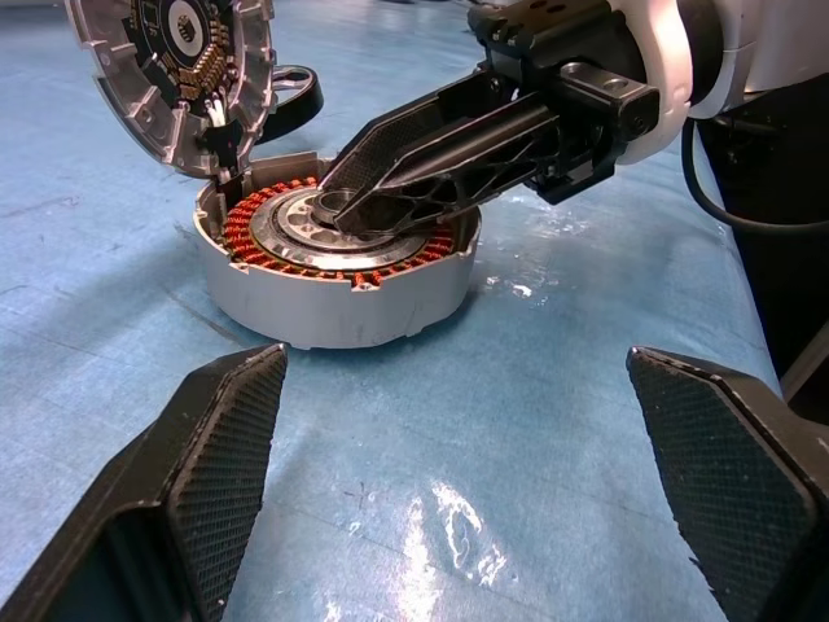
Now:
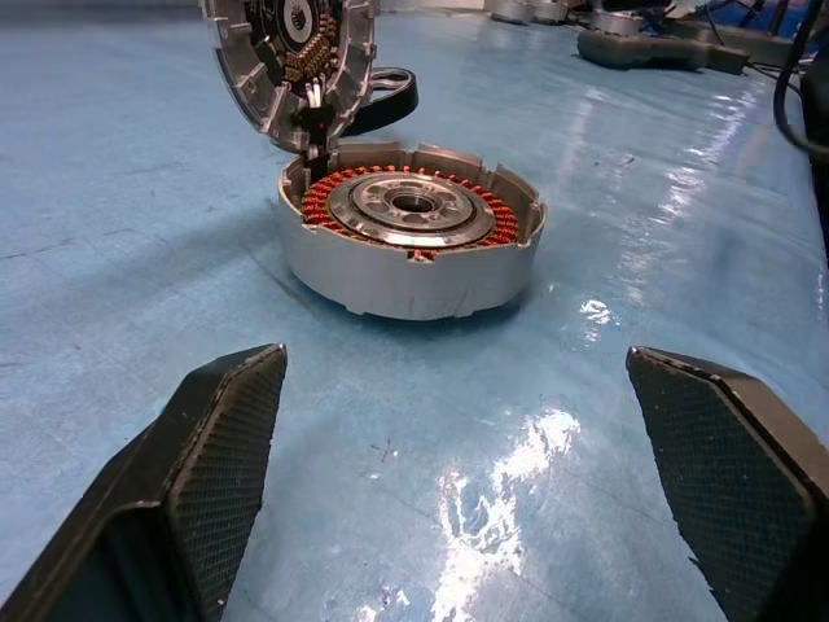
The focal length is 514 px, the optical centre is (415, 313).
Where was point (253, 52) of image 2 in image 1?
[141, 75]
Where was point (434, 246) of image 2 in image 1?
[374, 267]
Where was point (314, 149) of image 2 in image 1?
[225, 172]
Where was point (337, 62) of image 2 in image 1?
[236, 73]
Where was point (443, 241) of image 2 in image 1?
[382, 260]
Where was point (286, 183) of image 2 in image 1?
[202, 215]
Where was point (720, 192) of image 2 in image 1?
hidden
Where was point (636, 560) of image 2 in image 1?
[625, 558]
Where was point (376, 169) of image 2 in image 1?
[295, 183]
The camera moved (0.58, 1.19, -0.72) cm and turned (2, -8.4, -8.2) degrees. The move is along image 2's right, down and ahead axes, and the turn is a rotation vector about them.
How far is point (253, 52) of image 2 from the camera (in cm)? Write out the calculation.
In image 1: (141, 75)
Lens distortion: small
With the camera's turn undone = (141, 75) rotated by (-2, 8.4, 8.2) degrees = (266, 81)
Shift in y = 81 - 52 = 29 px
Pixels from centre = 81 - 313 = -232 px
Depth = (focal length * move down - pixels from centre * move ahead) / shift = (514 * 1.19 - (-232) * (-0.72)) / 29 = (611.66 - 167.04) / 29 = 444.62 / 29 = 15.3 cm
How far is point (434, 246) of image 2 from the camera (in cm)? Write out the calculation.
In image 1: (374, 267)
Lens distortion: small
With the camera's turn undone = (374, 267) rotated by (-2, 8.4, 8.2) degrees = (455, 285)
Shift in y = 285 - 246 = 39 px
Pixels from centre = 285 - 313 = -28 px
Depth = (focal length * move down - pixels from centre * move ahead) / shift = (514 * 1.19 - (-28) * (-0.72)) / 39 = (611.66 - 20.16) / 39 = 591.5 / 39 = 15.2 cm
